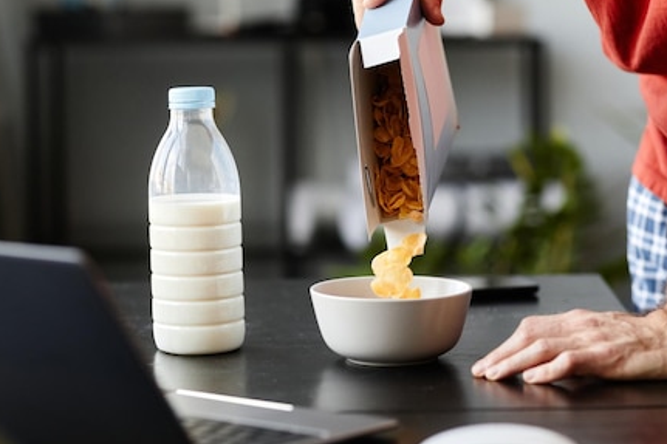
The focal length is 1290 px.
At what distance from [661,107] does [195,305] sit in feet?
2.16

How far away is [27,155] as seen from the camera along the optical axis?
433 cm

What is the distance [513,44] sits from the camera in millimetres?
4261

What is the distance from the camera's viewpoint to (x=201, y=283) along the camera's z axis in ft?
4.12

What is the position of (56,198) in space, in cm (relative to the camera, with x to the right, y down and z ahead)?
(-92, -8, 428)

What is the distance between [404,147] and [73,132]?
11.5ft

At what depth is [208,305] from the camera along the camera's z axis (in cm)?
125

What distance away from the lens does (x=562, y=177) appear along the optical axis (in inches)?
159

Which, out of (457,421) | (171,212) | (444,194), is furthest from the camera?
(444,194)

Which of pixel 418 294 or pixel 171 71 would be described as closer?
pixel 418 294

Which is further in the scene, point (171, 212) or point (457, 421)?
point (171, 212)

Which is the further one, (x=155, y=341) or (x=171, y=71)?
(x=171, y=71)

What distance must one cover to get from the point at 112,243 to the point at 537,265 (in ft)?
5.26

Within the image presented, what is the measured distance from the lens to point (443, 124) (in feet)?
4.35

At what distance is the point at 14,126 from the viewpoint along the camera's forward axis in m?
4.47

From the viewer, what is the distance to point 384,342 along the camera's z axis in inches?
46.1

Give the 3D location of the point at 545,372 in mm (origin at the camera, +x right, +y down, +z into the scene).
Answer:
(184, 130, 1107)

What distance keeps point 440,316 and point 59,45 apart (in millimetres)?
3262

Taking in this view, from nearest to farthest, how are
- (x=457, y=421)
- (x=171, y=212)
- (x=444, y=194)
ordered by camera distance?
(x=457, y=421) < (x=171, y=212) < (x=444, y=194)

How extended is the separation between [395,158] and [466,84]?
3341 mm

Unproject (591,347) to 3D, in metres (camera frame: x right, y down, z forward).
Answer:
(0.23, 0.11, 1.12)

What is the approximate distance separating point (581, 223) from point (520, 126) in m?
0.63

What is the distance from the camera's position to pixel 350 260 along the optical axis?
13.9ft
